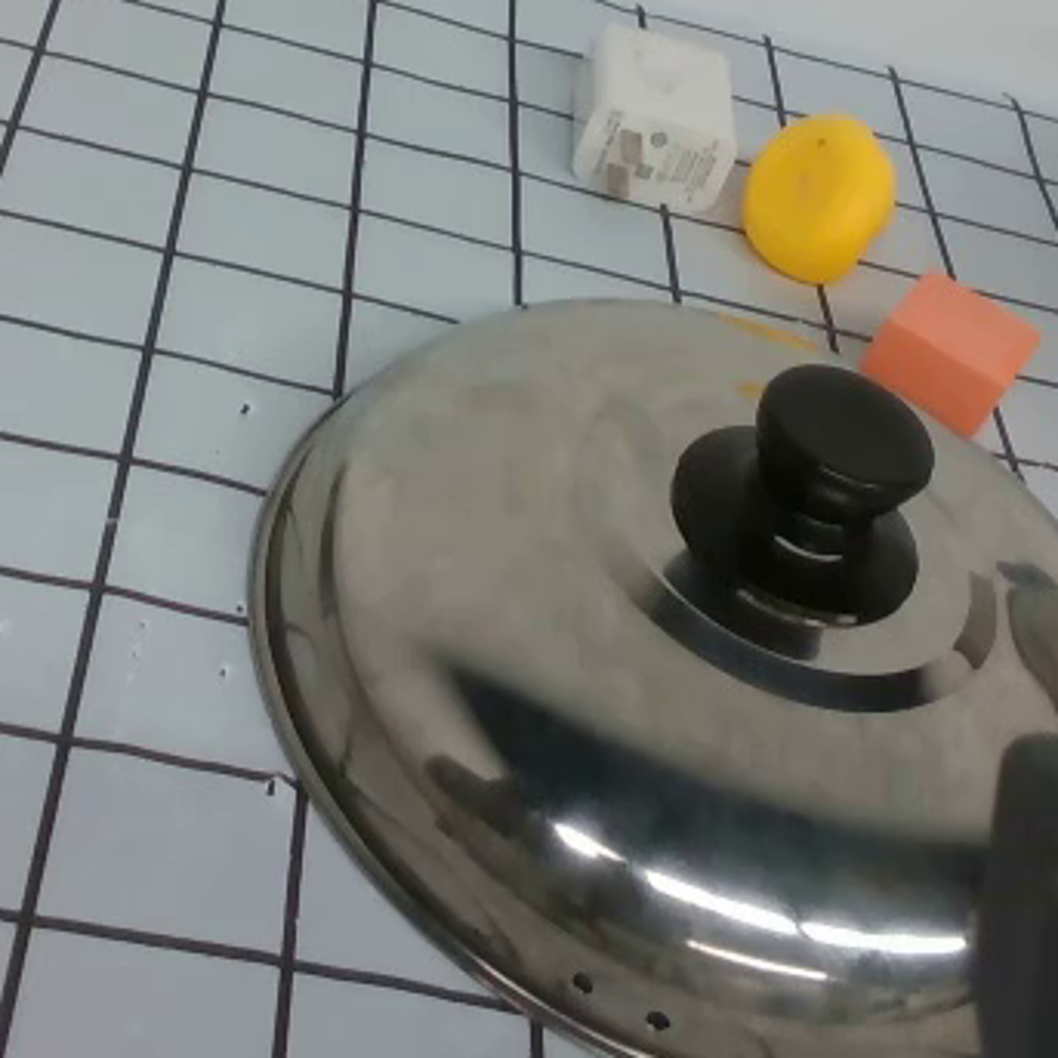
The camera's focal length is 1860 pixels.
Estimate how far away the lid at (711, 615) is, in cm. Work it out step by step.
Actual size ≈ 14.3 cm
Endpoints: (519, 1000), (838, 362)
Apparent size = √((838 - 519)² + (1000 - 362)²) = 713 px
Distance from the camera = focal length × actual size / apparent size = 1860 × 14.3 / 713 = 37.3 cm
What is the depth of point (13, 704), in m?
0.369
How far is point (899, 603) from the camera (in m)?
0.379
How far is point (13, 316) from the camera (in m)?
0.455
